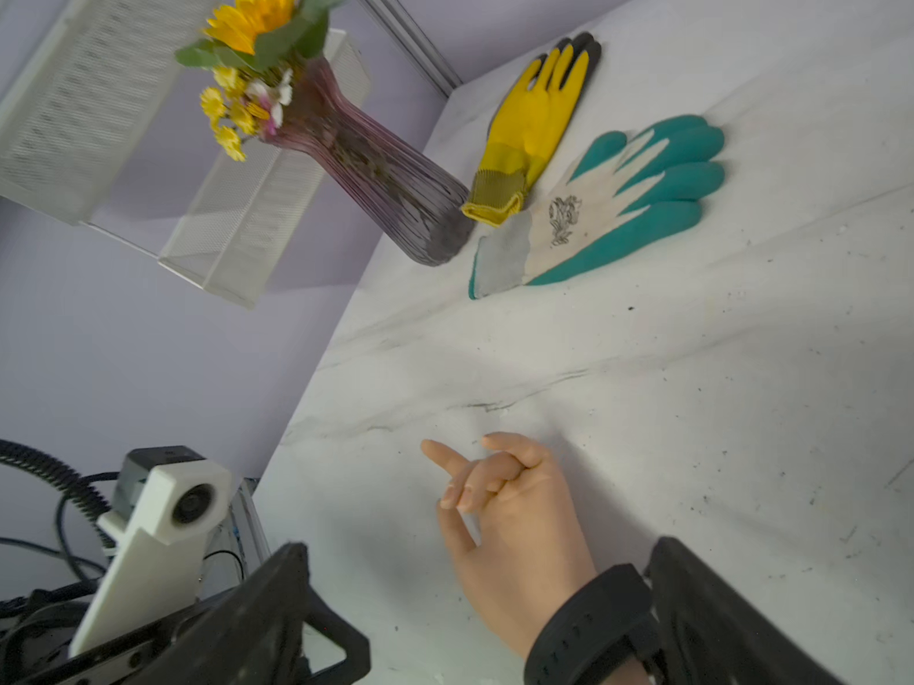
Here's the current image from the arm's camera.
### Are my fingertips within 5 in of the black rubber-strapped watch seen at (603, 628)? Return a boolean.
True

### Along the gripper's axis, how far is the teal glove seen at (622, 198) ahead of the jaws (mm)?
241 mm.

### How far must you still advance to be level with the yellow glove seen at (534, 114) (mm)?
423 mm.

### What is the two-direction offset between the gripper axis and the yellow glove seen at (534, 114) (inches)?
2.4 in to the right, 4.1 in up.

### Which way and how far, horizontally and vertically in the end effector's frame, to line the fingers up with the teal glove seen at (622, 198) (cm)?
10.8 cm to the right, 4.6 cm up.

